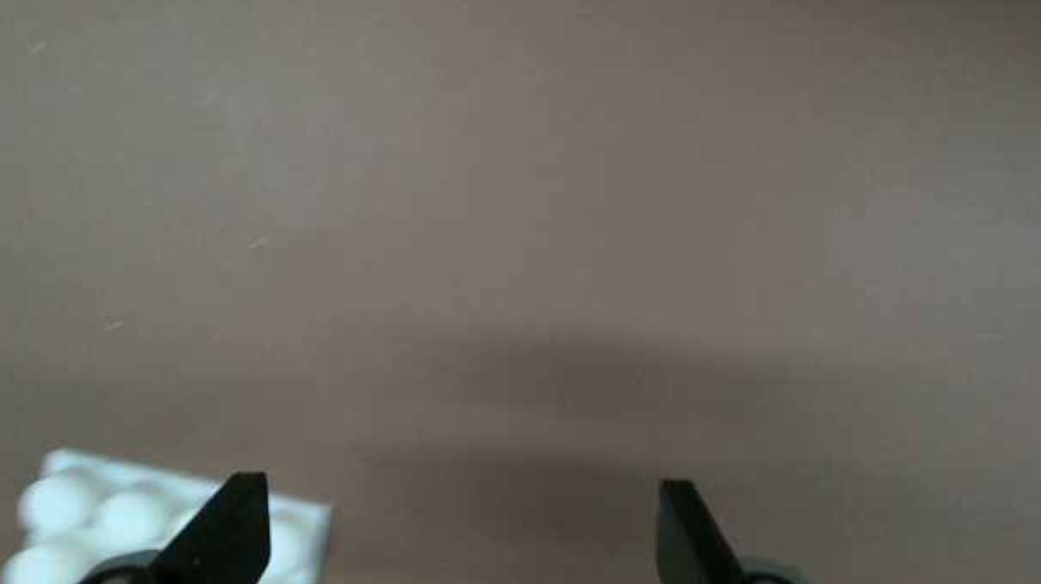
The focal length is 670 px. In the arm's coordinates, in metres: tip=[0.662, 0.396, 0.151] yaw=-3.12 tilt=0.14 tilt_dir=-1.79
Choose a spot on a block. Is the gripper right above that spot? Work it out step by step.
Block: pixel (93, 509)
Where the gripper would land: (476, 382)
Error right in the image ≈ -0.172 m
Error up in the image ≈ -0.053 m
Image right, in the arm's axes = (cos(yaw), sin(yaw)) = (cos(-3.12), sin(-3.12)) = (-1.000, -0.022)
Image up, in the arm's axes = (-sin(yaw), cos(yaw)) = (0.022, -1.000)
Move = error right × image right + error up × image up = -0.172 × (-1.000, -0.022) + (-0.053) × (0.022, -1.000) = (0.171, 0.057) m
Target = tip + move = (0.662, 0.396) + (0.171, 0.057) = (0.833, 0.453) m
Distance to move = √(0.171² + 0.057²) = 0.180 m
Lined up (within 0.02 m)? 0.180 ≥ 0.02, so no
